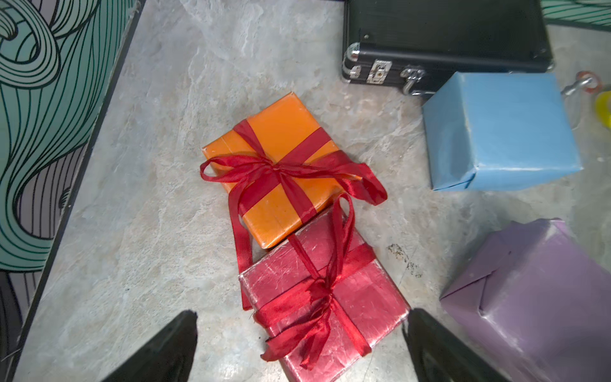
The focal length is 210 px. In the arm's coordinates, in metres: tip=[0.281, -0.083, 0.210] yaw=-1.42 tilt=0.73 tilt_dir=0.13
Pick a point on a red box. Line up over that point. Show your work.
Red box: pixel (360, 298)
Spot straight below the gripper: (299, 282)
Offset right in the image ≈ 0.064 m
Offset up in the image ≈ -0.015 m
Image right, in the arm's axes = (cos(yaw), sin(yaw)) = (cos(-1.42), sin(-1.42)) = (0.150, -0.989)
Image up, in the arm's axes = (-sin(yaw), cos(yaw)) = (0.989, 0.150)
Move = offset right × image right + offset up × image up = 0.064 × (0.150, -0.989) + (-0.015) × (0.989, 0.150) = (-0.005, -0.066) m
Goal = tip + move = (0.281, -0.083) + (-0.005, -0.066) = (0.276, -0.149) m
Distance to move = √((-0.005)² + (-0.066)²) = 0.066 m
Already lined up (within 0.02 m)? 0.066 ≥ 0.02, so no
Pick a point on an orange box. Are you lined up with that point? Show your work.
Orange box: pixel (281, 132)
Spot straight below the gripper: (299, 282)
Offset right in the image ≈ -0.022 m
Offset up in the image ≈ 0.158 m
Image right, in the arm's axes = (cos(yaw), sin(yaw)) = (cos(-1.42), sin(-1.42)) = (0.150, -0.989)
Image up, in the arm's axes = (-sin(yaw), cos(yaw)) = (0.989, 0.150)
Move = offset right × image right + offset up × image up = -0.022 × (0.150, -0.989) + 0.158 × (0.989, 0.150) = (0.153, 0.045) m
Goal = tip + move = (0.281, -0.083) + (0.153, 0.045) = (0.434, -0.038) m
Distance to move = √(0.153² + 0.045²) = 0.159 m
Lined up (within 0.02 m)? 0.159 ≥ 0.02, so no
